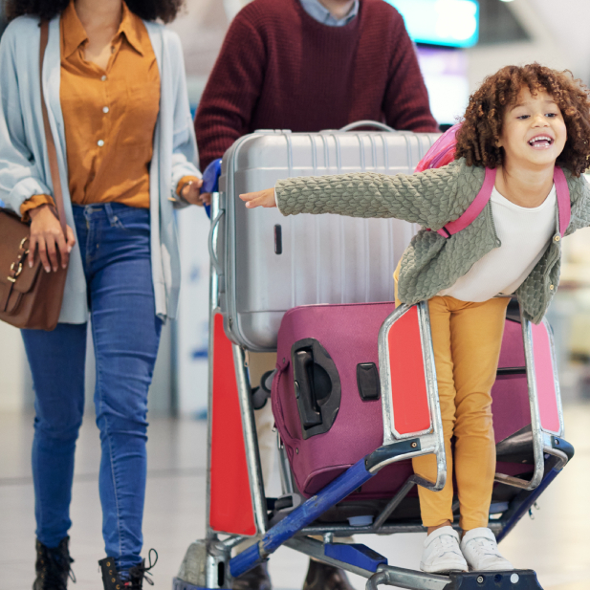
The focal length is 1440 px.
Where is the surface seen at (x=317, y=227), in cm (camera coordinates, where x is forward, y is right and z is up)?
(344, 5, 16)

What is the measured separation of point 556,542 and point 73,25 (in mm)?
2588

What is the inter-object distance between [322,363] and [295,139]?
0.60 metres

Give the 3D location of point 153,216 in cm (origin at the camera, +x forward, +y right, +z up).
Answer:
(376, -37, 20)

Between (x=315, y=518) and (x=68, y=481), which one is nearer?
(x=315, y=518)

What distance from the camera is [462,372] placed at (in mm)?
3174

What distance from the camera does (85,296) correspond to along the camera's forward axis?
12.3ft

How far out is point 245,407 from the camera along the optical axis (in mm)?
3566

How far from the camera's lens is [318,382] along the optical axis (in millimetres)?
3180

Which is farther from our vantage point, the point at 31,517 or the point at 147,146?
the point at 31,517

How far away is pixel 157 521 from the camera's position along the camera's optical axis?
5.75m

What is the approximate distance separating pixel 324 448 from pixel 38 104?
124 cm

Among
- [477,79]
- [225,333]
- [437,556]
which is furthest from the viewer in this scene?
[477,79]

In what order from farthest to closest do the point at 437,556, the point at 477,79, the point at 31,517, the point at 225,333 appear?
the point at 477,79
the point at 31,517
the point at 225,333
the point at 437,556

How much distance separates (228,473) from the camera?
11.9 ft

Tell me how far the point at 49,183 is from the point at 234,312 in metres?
0.66

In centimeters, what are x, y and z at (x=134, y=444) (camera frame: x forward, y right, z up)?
(365, -40, -37)

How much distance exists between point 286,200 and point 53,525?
1.33 m

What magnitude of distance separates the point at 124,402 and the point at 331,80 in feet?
3.53

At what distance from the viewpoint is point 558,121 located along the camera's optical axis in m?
3.06

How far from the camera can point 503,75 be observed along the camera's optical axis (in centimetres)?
312

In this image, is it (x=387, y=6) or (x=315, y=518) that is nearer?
(x=315, y=518)

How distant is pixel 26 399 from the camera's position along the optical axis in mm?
14567
